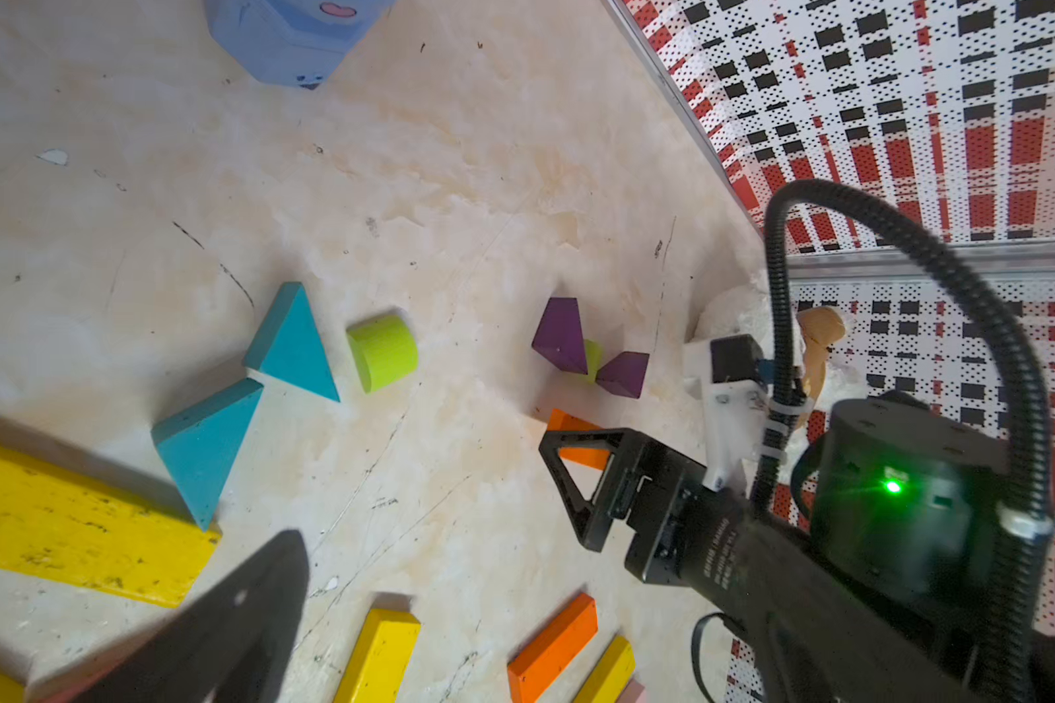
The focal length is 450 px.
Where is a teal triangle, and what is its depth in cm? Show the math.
Location: (200, 434)
Endpoints: (155, 425), (235, 457)
Apparent span = √((235 - 155)² + (457 - 425)²) = 86 px
Actual span ≈ 3.4 cm
Depth = focal length × actual span / apparent span = 450 × 3.4 / 86 = 17.8 cm
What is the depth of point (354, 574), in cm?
25.3
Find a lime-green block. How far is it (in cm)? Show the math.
Location: (385, 349)
Endpoints: (374, 320), (394, 381)
Apparent span = √((394 - 374)² + (381 - 320)²) = 64 px
Actual span ≈ 3.4 cm
Depth = focal length × actual span / apparent span = 450 × 3.4 / 64 = 23.9 cm
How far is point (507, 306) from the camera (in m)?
0.330
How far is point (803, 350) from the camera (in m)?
0.524
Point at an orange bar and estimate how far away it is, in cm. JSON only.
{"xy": [570, 632], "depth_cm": 36.2}
